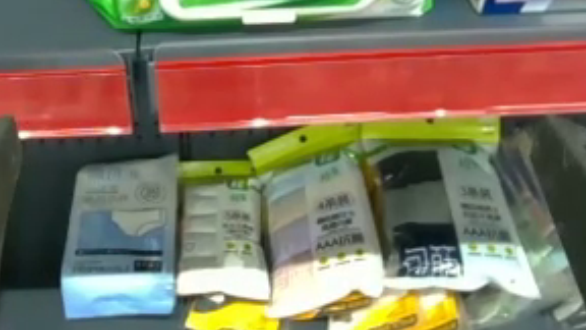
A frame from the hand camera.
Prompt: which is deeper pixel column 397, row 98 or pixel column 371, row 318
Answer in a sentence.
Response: Comparing pixel column 371, row 318 and pixel column 397, row 98, the more distant object is pixel column 371, row 318.

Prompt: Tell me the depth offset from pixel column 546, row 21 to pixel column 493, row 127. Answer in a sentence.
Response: Pixel column 493, row 127 sits deeper in the scene than pixel column 546, row 21, by 0.378 metres.

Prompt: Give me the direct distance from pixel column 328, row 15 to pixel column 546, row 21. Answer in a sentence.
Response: Pixel column 328, row 15 and pixel column 546, row 21 are 0.122 metres apart.

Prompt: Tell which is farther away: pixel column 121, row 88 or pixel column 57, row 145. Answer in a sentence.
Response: Comparing pixel column 121, row 88 with pixel column 57, row 145, the object at greater depth is pixel column 57, row 145.

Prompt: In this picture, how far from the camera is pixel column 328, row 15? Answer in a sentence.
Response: From the look of it, pixel column 328, row 15 is 0.359 metres from the camera.

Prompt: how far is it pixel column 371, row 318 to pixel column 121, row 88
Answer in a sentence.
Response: The actual distance between pixel column 371, row 318 and pixel column 121, row 88 is close to 0.399 metres.

